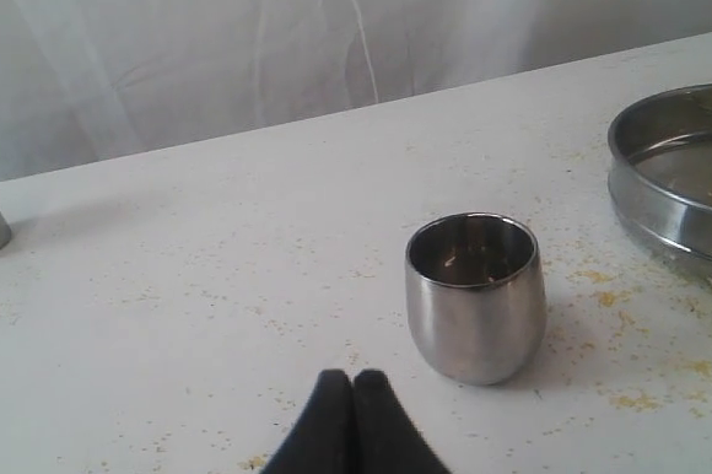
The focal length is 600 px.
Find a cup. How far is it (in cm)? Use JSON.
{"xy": [476, 296], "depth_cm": 28.3}
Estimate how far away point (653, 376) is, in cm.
30.9
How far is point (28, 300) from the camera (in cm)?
47.9
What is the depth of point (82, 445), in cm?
33.7
